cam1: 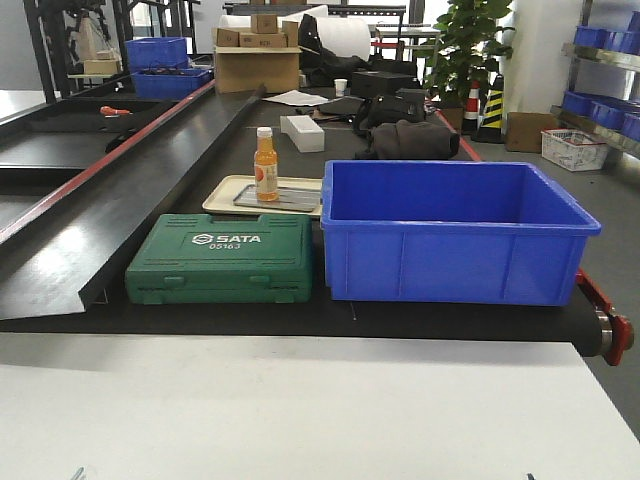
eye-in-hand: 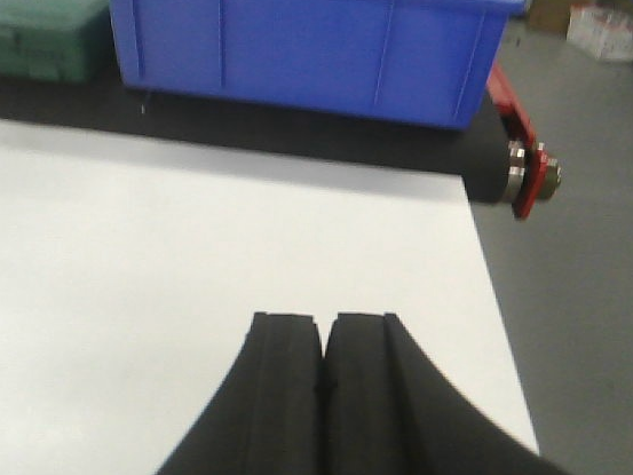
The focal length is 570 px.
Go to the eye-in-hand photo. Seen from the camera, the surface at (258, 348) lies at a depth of 4.0 inches.
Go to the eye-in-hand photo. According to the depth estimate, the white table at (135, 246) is 20.7 inches from the camera.
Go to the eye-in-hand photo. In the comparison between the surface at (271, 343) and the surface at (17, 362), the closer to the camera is the surface at (271, 343).
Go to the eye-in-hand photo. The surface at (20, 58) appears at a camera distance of 26.8 inches.
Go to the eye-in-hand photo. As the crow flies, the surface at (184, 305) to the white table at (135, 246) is 3.6 inches.
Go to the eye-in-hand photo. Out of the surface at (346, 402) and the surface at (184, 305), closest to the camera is the surface at (346, 402).
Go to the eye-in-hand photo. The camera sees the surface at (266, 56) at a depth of 26.2 inches.
